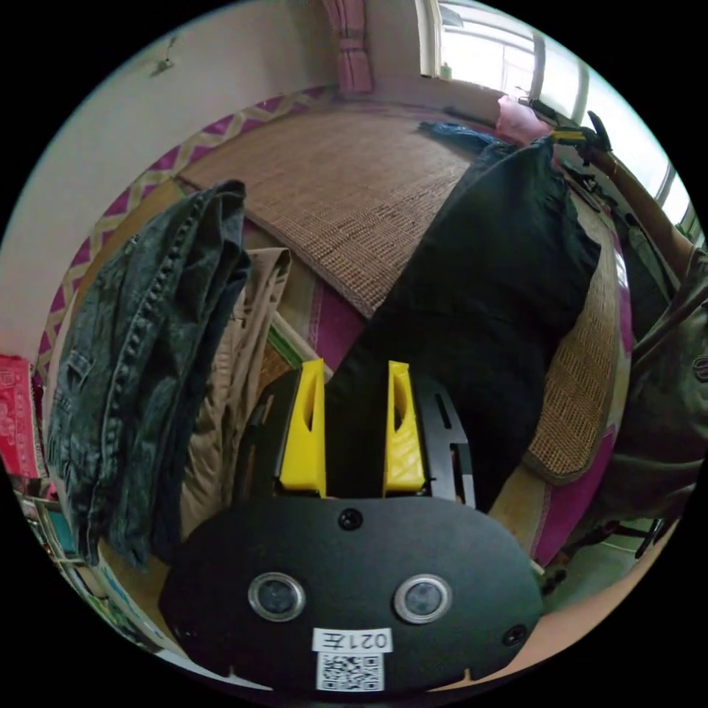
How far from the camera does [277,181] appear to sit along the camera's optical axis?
414 mm

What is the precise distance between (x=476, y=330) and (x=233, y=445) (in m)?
0.326

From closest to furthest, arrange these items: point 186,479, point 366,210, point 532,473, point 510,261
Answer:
point 186,479 < point 532,473 < point 510,261 < point 366,210

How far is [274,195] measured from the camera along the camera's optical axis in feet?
1.261

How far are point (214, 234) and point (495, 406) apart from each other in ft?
1.153

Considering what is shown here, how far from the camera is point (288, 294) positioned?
301mm

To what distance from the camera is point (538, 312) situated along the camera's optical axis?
0.239 m

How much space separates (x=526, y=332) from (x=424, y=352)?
0.165 meters

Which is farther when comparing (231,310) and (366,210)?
(366,210)

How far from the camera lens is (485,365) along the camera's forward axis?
225 mm

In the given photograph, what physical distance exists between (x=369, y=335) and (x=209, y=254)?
0.649 feet

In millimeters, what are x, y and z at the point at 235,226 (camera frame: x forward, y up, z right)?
(174, 145, -132)

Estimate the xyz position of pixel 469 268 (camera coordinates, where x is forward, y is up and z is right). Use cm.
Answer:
(26.8, 14.0, 16.7)

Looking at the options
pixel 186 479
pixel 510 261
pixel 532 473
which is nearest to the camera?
pixel 186 479

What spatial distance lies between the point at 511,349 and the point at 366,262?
24.0cm

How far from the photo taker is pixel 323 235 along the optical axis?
0.318 meters

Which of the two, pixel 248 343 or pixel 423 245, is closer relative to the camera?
pixel 248 343

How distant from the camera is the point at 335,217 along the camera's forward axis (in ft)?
1.101

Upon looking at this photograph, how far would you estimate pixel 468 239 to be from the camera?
0.285 m

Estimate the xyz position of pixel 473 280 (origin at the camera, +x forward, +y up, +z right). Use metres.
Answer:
(0.262, 0.118, 0.167)

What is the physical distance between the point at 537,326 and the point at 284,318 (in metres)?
0.376

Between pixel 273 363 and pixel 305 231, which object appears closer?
pixel 273 363

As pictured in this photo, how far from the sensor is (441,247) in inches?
11.23
